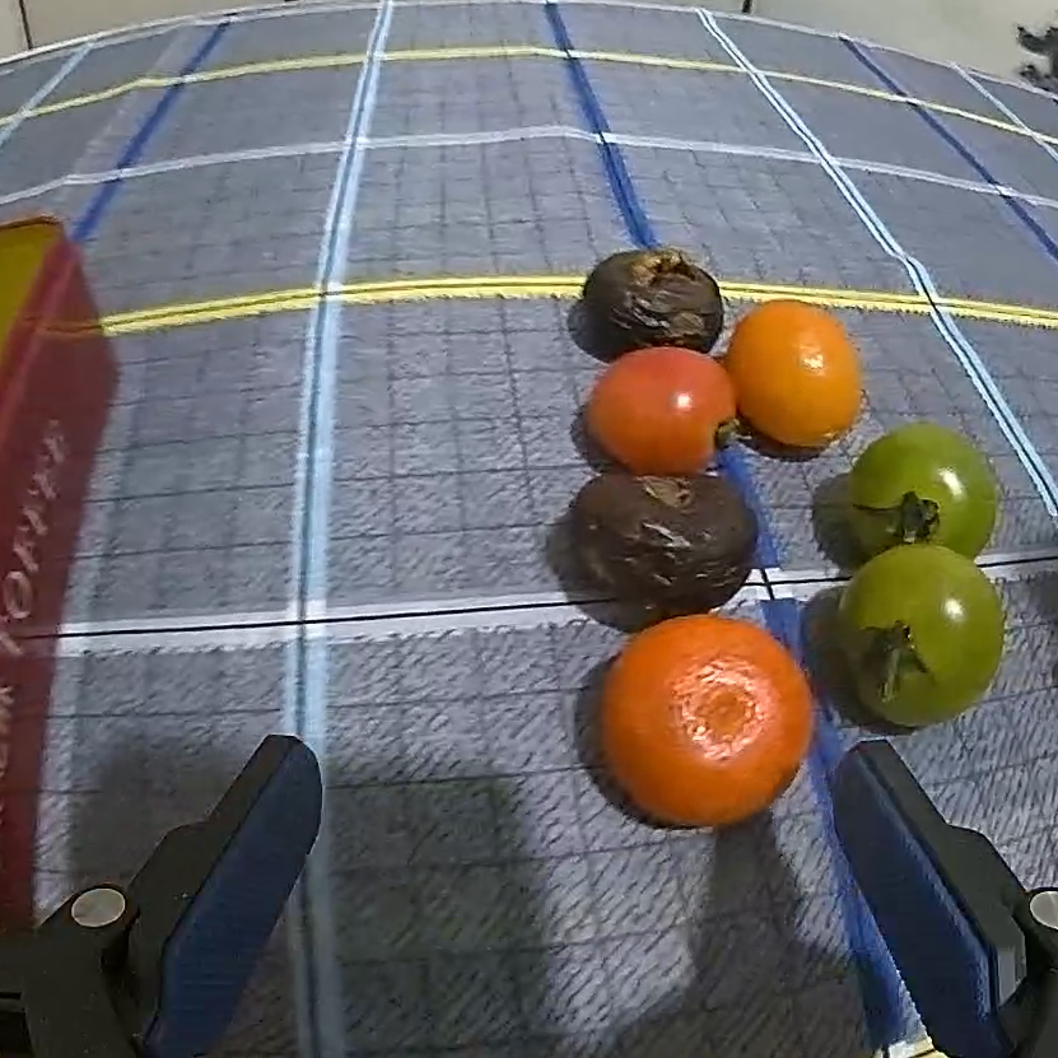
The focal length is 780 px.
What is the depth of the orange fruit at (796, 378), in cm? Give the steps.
True span ≈ 4.0 cm
Edge pixels: (772, 299), (818, 452)
Span in pixels = √((818 - 772)² + (452 - 299)²) = 160 px
Depth = focal length × true span / span in pixels = 780 × 4.0 / 160 = 19.5 cm
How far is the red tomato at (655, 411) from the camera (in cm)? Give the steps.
True span ≈ 3.5 cm
Edge pixels: (583, 411), (735, 411)
Span in pixels = 735 - 583 = 152 px
Depth = focal length × true span / span in pixels = 780 × 3.5 / 152 = 18.0 cm
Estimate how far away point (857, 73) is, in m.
0.407
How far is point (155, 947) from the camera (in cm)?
6.4
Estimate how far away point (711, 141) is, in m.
0.308
